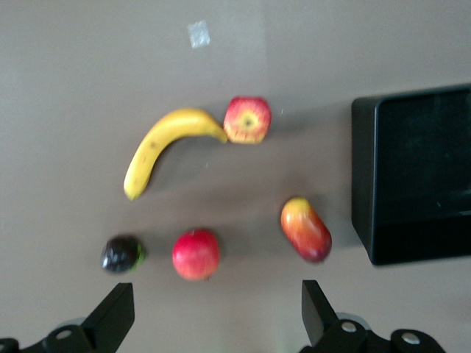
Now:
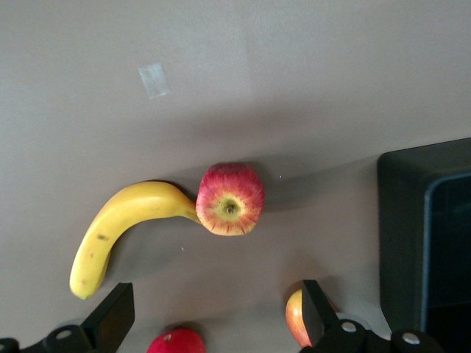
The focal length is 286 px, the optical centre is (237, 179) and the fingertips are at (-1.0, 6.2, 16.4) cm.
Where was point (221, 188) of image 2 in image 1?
[243, 107]
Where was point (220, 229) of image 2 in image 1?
[240, 137]
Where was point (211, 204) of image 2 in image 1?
[235, 117]
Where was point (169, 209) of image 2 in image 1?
[203, 127]
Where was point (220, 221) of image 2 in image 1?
[240, 130]
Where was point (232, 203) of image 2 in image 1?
[249, 118]
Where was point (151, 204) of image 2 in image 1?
[191, 122]
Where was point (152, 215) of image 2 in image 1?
[190, 132]
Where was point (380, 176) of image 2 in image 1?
[352, 114]
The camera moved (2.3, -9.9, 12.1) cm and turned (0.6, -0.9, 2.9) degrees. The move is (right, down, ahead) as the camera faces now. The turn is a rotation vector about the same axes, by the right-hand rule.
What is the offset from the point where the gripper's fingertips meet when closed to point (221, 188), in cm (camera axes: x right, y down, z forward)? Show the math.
Match in image 1: (243, 107)
Lens distortion: small
Without the rotation = (243, 107) rotated by (-0.6, 0.9, -2.9) degrees = (244, 110)
Disparity in y = 110 - 188 = -78 px
Pixels from centre = 110 - 179 = -69 px
Depth = (focal length * move down - pixels from centre * move ahead) / disparity = (286 * (-9.9) - (-69) * 12.1) / (-78) = (-2831.4 - (-834.9)) / (-78) = -1996.5 / (-78) = 25.6 cm
Right of the camera = (x - centre x) * depth / focal length = (221 - 237) * 25.6 / 286 = -1.4 cm
Down from the camera = (y - centre y) * depth / focal length = (188 - 179) * 25.6 / 286 = 0.8 cm
From the fingertips = (right, down, depth) - fingertips = (-1.4, 0.8, 25.6) - (-1.0, 6.2, 16.4) = (-0.4, -5.4, 9.2) cm
Between the fingers? no
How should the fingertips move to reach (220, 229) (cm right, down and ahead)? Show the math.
Match in image 1: (240, 137)
Lens distortion: small
Without the rotation = (240, 137) rotated by (-0.6, 0.9, -2.9) degrees = (242, 140)
Disparity in y = 140 - 229 = -89 px
Pixels from centre = 140 - 179 = -39 px
Depth = (focal length * move down - pixels from centre * move ahead) / disparity = (286 * (-9.9) - (-39) * 12.1) / (-89) = (-2831.4 - (-471.9)) / (-89) = -2359.5 / (-89) = 26.5 cm
Right of the camera = (x - centre x) * depth / focal length = (220 - 237) * 26.5 / 286 = -1.6 cm
Down from the camera = (y - centre y) * depth / focal length = (229 - 179) * 26.5 / 286 = 4.6 cm
From the fingertips = (right, down, depth) - fingertips = (-1.6, 4.6, 26.5) - (-1.0, 6.2, 16.4) = (-0.6, -1.6, 10.1) cm
Between the fingers? no
